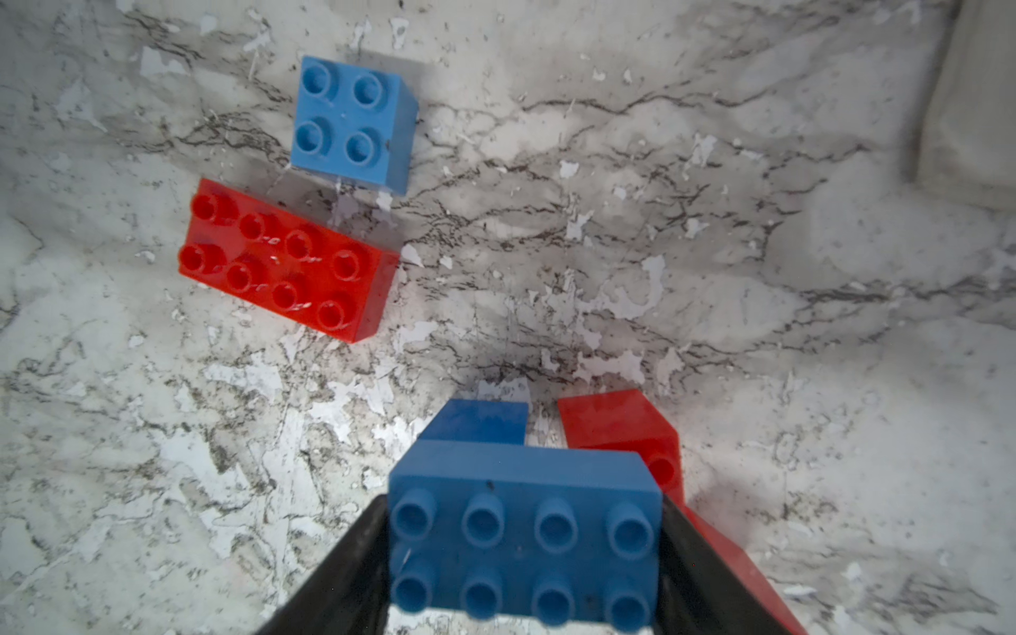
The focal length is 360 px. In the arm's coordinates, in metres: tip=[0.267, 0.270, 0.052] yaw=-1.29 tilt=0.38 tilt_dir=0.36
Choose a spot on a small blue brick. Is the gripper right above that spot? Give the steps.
Small blue brick: pixel (354, 128)
Where the gripper would land: (513, 518)
Error right in the image ≈ -0.052 m
Error up in the image ≈ 0.104 m
Image right, in the arm's axes = (cos(yaw), sin(yaw)) = (cos(-1.29), sin(-1.29)) = (0.277, -0.961)
Image up, in the arm's axes = (-sin(yaw), cos(yaw)) = (0.961, 0.277)
Move = error right · image right + error up · image up = -0.052 · (0.277, -0.961) + 0.104 · (0.961, 0.277) = (0.086, 0.079) m
Goal = tip + move = (0.267, 0.270) + (0.086, 0.079) = (0.353, 0.349) m
Distance to move = √(0.086² + 0.079²) = 0.117 m
Lined up (within 0.02 m)? 0.117 ≥ 0.02, so no
